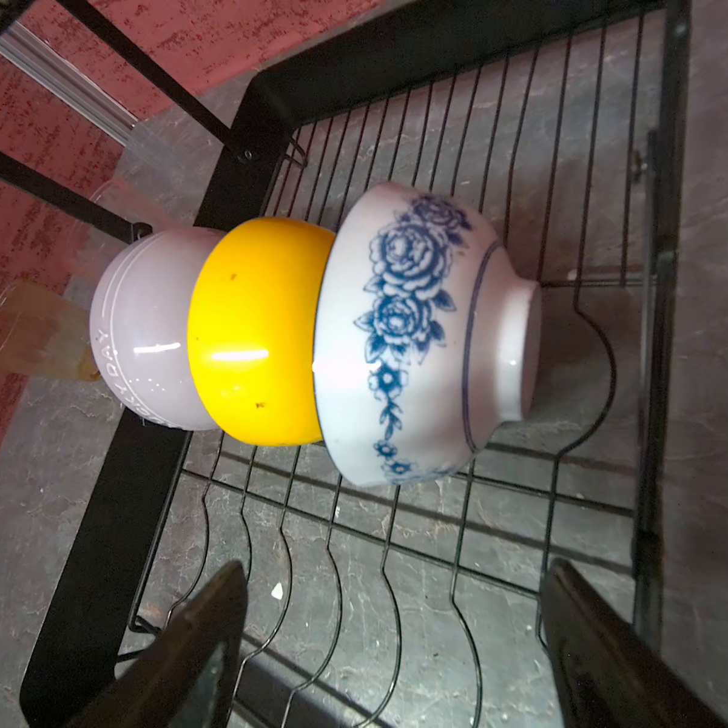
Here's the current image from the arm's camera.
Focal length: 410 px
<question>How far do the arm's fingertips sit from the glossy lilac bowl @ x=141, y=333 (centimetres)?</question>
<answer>roughly 16.8 centimetres</answer>
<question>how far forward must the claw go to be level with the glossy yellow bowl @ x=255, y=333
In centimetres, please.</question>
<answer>roughly 8.8 centimetres</answer>
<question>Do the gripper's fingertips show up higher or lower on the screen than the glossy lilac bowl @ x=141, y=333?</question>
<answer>lower</answer>
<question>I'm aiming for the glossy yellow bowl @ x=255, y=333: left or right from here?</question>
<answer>left</answer>
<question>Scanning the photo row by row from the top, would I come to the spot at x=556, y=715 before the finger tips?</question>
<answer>no</answer>
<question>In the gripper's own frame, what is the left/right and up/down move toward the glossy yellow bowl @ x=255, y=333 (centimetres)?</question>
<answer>left: 5.1 centimetres; up: 2.1 centimetres</answer>
